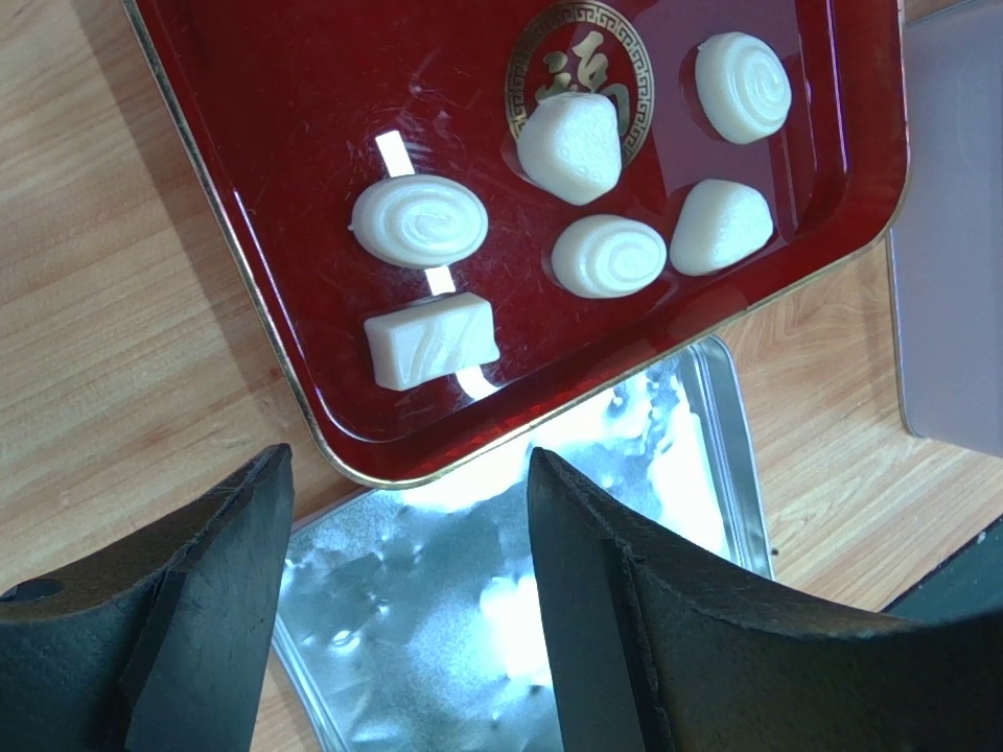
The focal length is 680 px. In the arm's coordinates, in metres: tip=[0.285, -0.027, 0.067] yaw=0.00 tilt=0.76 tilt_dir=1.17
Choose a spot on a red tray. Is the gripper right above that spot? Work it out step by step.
Red tray: at (295, 76)
Going straight down, the gripper lands at: (343, 411)
Offset right in the picture ≈ -0.013 m
Offset up in the picture ≈ 0.092 m
Picture right, in the arm's axes = (cos(yaw), sin(yaw)) = (cos(0.00), sin(0.00)) = (1.000, 0.000)
Picture up, in the arm's axes = (-sin(yaw), cos(yaw)) = (0.000, 1.000)
Move = offset right · picture right + offset up · picture up = -0.013 · (1.000, 0.000) + 0.092 · (0.000, 1.000) = (-0.013, 0.092) m
New position = tip + move = (0.285, -0.027) + (-0.013, 0.092) = (0.272, 0.065) m
Length of the move = √((-0.013)² + 0.092²) = 0.093 m
Lined up (within 0.02 m)? 0.093 ≥ 0.02, so no
